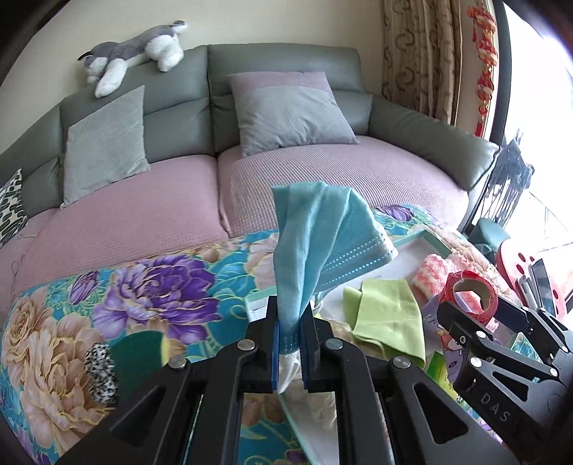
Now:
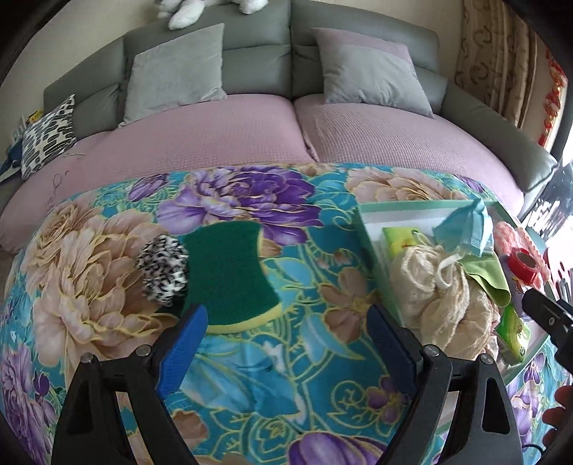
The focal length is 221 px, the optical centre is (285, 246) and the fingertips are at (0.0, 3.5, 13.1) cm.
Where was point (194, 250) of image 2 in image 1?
[118, 360]
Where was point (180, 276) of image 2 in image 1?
[110, 384]
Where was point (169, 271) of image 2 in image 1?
[103, 381]
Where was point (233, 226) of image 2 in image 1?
[143, 336]
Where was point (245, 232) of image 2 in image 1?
[152, 341]
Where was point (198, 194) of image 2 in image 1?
[120, 296]
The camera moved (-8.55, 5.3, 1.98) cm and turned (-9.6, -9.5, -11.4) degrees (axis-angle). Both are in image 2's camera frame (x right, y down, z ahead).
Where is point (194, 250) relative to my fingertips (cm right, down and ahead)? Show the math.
In image 1: (118, 360)
Lens distortion: too large to triangulate
Depth by eye ~ 18.0 cm
Right of the camera ~ -7.9 cm
Down from the camera ~ 0.4 cm
From the fingertips = (right, down, depth) - fingertips = (-7.9, 0.4, 18.0) - (0.0, 3.5, 13.1) = (-7.9, -3.1, 4.9) cm
Would the fingertips close on that exact spot? no
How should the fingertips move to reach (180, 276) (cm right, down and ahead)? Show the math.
In image 1: (110, 384)
Lens distortion: too large to triangulate
Depth by eye ~ 15.9 cm
Right of the camera ~ -8.3 cm
Down from the camera ~ 2.4 cm
From the fingertips = (right, down, depth) - fingertips = (-8.3, 2.4, 15.9) - (0.0, 3.5, 13.1) = (-8.3, -1.1, 2.8) cm
Would the fingertips close on that exact spot? no
